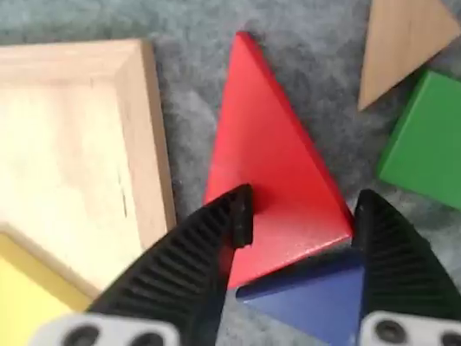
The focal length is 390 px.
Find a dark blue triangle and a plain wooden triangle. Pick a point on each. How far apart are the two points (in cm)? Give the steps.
Dark blue triangle: at (316, 303), depth ≈ 13.5 cm
Plain wooden triangle: at (403, 16), depth ≈ 11.1 cm
Offset across the image ≈ 9.3 cm
Depth offset = 13.5 - 11.1 = 2.4 cm
Total distance = sqrt(offset across the image^2 + depth offset^2) = sqrt(9.3^2 + 2.4^2) = 9.6 cm
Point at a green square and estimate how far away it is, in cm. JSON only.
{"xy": [455, 142], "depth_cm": 11.6}
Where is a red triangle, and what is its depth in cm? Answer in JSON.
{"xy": [264, 164], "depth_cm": 12.8}
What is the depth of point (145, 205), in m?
0.14
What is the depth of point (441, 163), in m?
0.12
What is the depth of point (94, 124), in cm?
13.3
